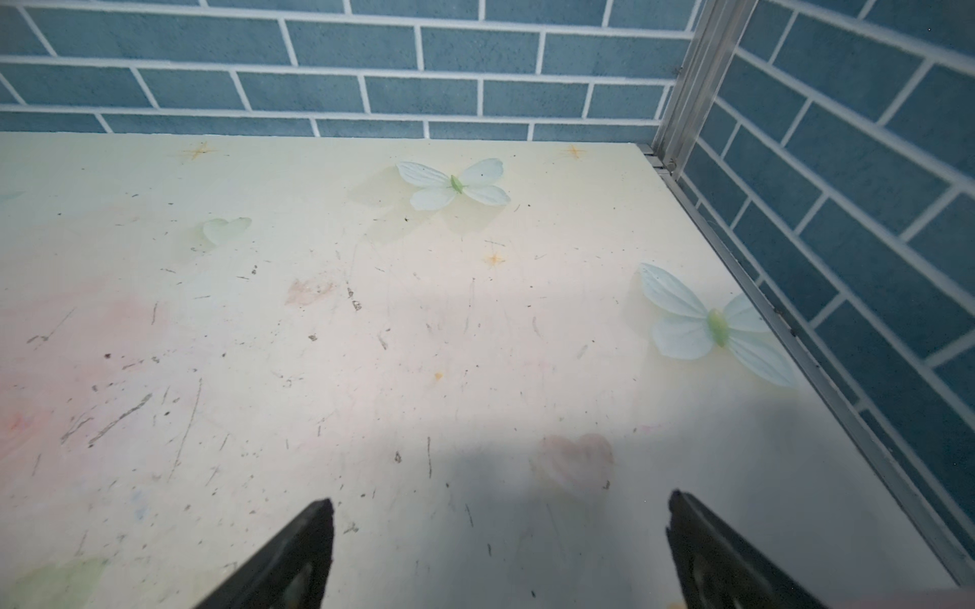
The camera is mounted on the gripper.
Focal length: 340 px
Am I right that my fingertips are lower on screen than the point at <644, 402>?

Yes.

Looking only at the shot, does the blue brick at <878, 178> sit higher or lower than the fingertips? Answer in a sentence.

The blue brick at <878, 178> is higher in the shot.

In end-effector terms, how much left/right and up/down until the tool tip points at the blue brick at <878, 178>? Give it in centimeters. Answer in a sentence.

Depth aside, aligning with the blue brick at <878, 178> needs a move of 27.8 centimeters right and 6.0 centimeters up.

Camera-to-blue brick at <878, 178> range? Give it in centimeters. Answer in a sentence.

The distance between the lens and the blue brick at <878, 178> is 24.9 centimeters.

